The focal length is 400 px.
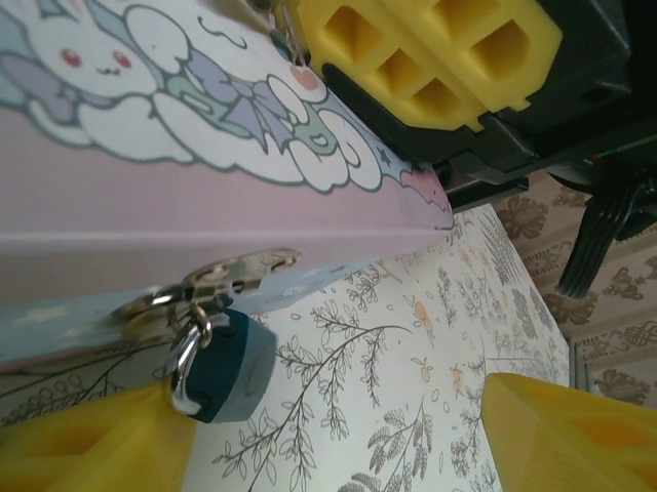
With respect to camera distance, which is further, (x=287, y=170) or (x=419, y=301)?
(x=419, y=301)

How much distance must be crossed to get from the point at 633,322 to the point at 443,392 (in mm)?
459

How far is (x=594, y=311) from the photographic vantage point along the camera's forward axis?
55.2 centimetres

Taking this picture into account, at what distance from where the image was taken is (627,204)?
4.94 inches

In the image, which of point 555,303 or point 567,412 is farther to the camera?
point 555,303

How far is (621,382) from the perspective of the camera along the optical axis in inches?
21.75

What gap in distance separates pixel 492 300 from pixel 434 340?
151mm

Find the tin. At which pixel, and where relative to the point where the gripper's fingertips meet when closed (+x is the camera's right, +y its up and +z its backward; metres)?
(154, 205), offset (-0.022, 0.039, 0.048)

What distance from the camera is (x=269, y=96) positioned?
0.07m

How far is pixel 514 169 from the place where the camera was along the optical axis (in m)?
0.10

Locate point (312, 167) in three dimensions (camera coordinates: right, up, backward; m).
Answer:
(-0.004, 0.015, -0.074)

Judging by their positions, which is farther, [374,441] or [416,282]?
[416,282]

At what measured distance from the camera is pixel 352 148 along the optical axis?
3.52 inches

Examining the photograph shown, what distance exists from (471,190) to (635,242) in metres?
0.52

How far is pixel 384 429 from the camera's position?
17.3 centimetres

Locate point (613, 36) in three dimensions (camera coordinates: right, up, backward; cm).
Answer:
(4.7, 3.5, -6.6)

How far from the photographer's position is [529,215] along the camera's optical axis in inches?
22.51

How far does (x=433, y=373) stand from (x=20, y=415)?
19.4cm
